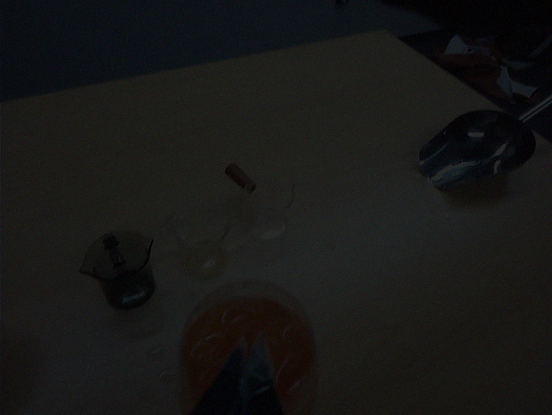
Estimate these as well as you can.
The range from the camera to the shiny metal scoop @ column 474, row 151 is 602 millimeters.
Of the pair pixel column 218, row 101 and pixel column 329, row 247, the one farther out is pixel column 218, row 101.
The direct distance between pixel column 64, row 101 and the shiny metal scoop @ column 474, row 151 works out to 649 millimeters.
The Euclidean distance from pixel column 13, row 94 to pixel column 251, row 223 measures 1644 millimeters.
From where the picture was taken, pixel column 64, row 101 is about 630 millimeters away.
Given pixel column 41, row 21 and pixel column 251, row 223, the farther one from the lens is pixel column 41, row 21.
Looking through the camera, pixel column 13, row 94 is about 1630 millimeters away.
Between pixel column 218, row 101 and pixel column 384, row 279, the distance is 409 millimeters.
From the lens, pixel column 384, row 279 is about 453 millimeters away.
